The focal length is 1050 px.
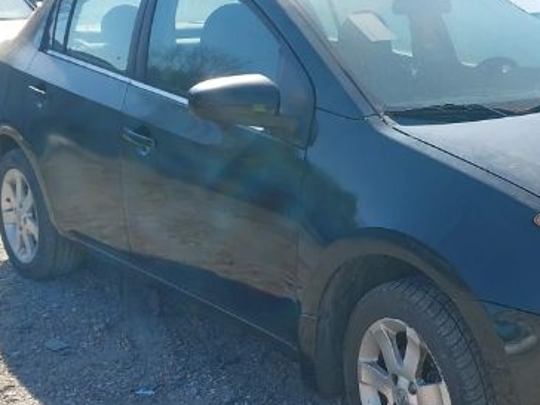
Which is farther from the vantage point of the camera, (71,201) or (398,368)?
(71,201)

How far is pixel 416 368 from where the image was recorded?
3210 millimetres

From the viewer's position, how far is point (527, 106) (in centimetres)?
374

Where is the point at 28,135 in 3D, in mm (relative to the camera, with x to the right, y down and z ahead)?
(-1177, -327, 5398)

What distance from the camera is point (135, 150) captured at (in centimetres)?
446

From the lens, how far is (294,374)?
446 centimetres

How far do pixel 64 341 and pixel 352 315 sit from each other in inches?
79.8

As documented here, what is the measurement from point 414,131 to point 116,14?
1983mm

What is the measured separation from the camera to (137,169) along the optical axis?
4.46m

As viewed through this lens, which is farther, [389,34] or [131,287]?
[131,287]

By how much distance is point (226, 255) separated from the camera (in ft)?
13.1

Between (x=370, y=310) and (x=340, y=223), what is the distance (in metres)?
0.30

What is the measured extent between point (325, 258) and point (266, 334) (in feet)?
1.86

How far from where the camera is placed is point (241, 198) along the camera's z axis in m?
3.87

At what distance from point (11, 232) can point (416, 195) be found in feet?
11.0

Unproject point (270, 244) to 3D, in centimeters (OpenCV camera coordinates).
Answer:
(1, 15, 375)

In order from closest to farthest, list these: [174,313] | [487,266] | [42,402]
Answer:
1. [487,266]
2. [42,402]
3. [174,313]

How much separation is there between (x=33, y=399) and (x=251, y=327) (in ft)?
3.49

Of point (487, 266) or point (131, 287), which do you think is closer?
point (487, 266)

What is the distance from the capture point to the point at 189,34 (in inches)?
172

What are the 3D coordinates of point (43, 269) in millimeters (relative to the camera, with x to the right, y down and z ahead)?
(-1165, 350, 5664)

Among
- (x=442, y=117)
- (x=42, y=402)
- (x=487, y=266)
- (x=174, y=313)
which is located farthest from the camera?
(x=174, y=313)

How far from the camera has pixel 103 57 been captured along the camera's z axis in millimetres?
4898
